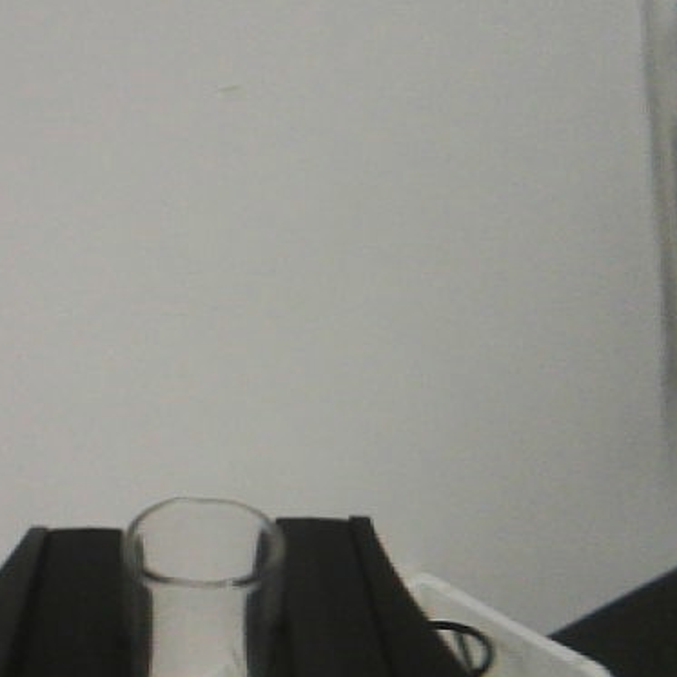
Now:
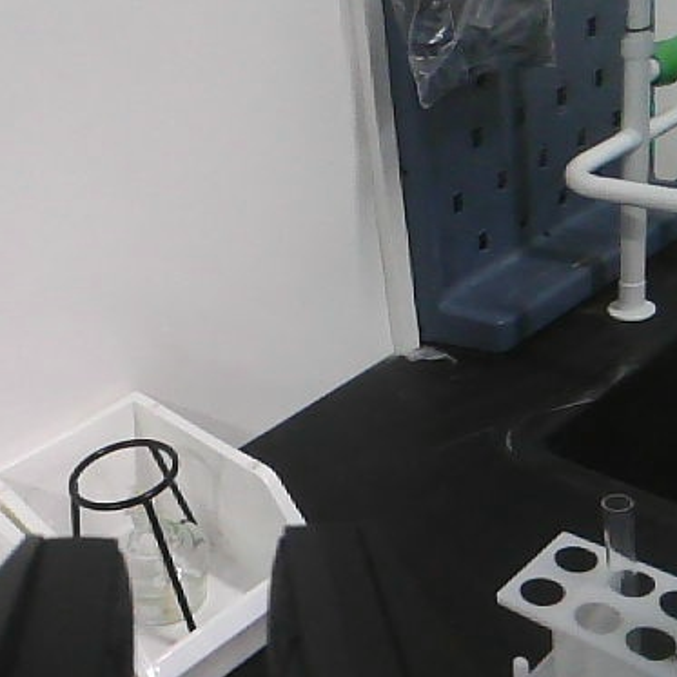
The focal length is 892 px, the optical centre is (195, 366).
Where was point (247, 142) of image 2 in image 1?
[552, 321]
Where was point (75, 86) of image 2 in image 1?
[393, 261]
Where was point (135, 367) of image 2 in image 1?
[426, 541]
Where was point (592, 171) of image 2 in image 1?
out of view
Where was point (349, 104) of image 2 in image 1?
[656, 290]
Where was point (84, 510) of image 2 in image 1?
out of view
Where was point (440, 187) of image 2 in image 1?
out of view
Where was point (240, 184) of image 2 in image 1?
[542, 362]
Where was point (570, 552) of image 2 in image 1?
out of view
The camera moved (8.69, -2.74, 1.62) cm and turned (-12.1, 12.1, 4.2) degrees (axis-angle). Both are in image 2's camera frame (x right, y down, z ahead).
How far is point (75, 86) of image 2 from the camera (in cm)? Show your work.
Match in image 1: (393, 261)
Lens distortion: small
Without the rotation = (393, 261) rotated by (12.1, -12.1, -4.2) degrees = (190, 59)
Shift in x = 190 - 75 = 115 px
Pixels from centre = 190 - 195 = -5 px
Depth = (focal length · move right - pixels from centre · move ahead) / shift = (892 · 8.69 - (-5) · 1.62) / 115 = (7751.48 - (-8.1)) / 115 = 7759.58 / 115 = 67.5 cm
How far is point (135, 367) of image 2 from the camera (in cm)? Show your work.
Match in image 1: (426, 541)
Lens distortion: small
Without the rotation = (426, 541) rotated by (12.1, -12.1, -4.2) degrees = (235, 338)
Shift in x = 235 - 135 = 100 px
Pixels from centre = 235 - 195 = 40 px
Depth = (focal length · move right - pixels from centre · move ahead) / shift = (892 · 8.69 - 40 · 1.62) / 100 = (7751.48 - 64.8) / 100 = 7686.68 / 100 = 76.9 cm
